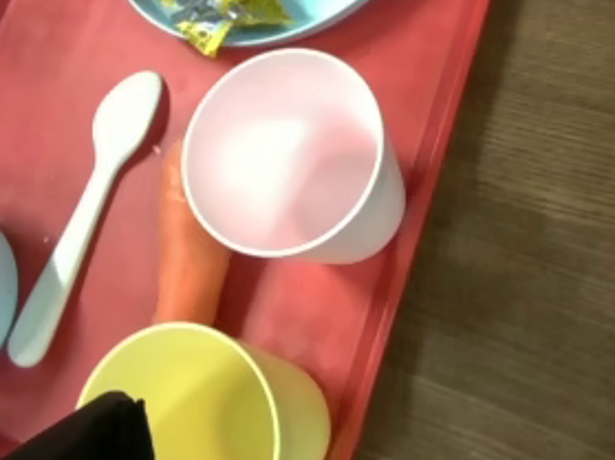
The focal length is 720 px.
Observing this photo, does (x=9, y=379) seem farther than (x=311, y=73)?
Yes

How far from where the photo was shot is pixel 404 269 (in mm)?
297

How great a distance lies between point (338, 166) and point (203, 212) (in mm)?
84

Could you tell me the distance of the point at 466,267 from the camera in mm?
307

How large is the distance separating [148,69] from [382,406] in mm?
214

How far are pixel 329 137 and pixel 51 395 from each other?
0.183m

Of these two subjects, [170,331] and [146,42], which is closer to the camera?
[170,331]

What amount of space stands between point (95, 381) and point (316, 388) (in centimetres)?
9.0

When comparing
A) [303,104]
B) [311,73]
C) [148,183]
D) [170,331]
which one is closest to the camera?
[170,331]

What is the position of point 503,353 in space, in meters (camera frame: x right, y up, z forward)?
(0.082, -0.051, 0.294)

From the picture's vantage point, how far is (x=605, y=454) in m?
0.272

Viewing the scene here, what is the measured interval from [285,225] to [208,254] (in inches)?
1.40

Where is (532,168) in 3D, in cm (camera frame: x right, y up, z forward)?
(9.9, 2.7, 30.5)

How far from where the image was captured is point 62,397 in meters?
0.363

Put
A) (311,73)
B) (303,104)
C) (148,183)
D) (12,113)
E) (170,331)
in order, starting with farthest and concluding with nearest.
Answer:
1. (12,113)
2. (148,183)
3. (303,104)
4. (311,73)
5. (170,331)

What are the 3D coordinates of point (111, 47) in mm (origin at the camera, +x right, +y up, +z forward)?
(-107, 101, 402)

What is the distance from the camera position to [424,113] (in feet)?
1.070

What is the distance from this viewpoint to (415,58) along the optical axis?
0.333 metres

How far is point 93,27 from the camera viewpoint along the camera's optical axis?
0.410 m

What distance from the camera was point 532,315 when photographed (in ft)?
0.960

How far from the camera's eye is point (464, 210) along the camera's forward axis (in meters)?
0.313

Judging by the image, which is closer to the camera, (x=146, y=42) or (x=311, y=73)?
(x=311, y=73)

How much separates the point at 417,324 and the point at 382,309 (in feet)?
0.063
